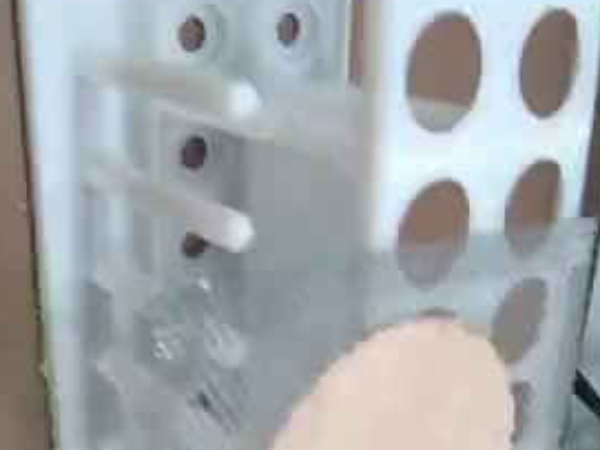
Query: How far off is point (178, 216) from whoever took this picture? (Unit: m) Roughly is fine.
Result: 0.19
Query: How far off is point (539, 315) from whoever took this picture? (Unit: m) Roughly is fine.
Result: 0.21
Query: How far off is point (184, 304) from whoever took this picture? (Unit: m) Roughly is fine.
Result: 0.20
Query: How far off is point (169, 262) from whoever took this picture? (Unit: m) Roughly is fine.
Result: 0.25
Query: How far off is point (169, 311) from whoever took this picture? (Unit: m) Roughly is fine.
Result: 0.21
Query: How far off is point (481, 196) from whoever took this picture? (Unit: m) Roughly is fine.
Result: 0.19
Query: So how far away from us is point (570, 154) in this picture? (Unit: m) Roughly is fine.
Result: 0.20
Query: How much distance lies between point (169, 262) and point (178, 216), point to point? (Unit: m) Roughly is fine.
Result: 0.06
